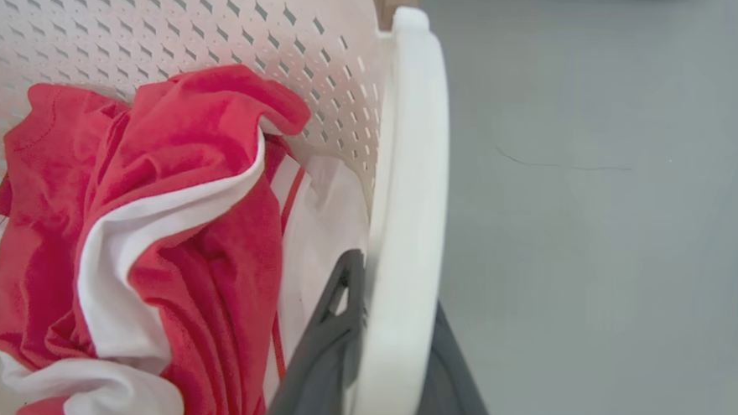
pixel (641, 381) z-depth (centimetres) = 20
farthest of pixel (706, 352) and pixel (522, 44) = pixel (522, 44)
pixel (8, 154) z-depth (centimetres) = 21
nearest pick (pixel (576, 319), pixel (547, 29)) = pixel (576, 319)
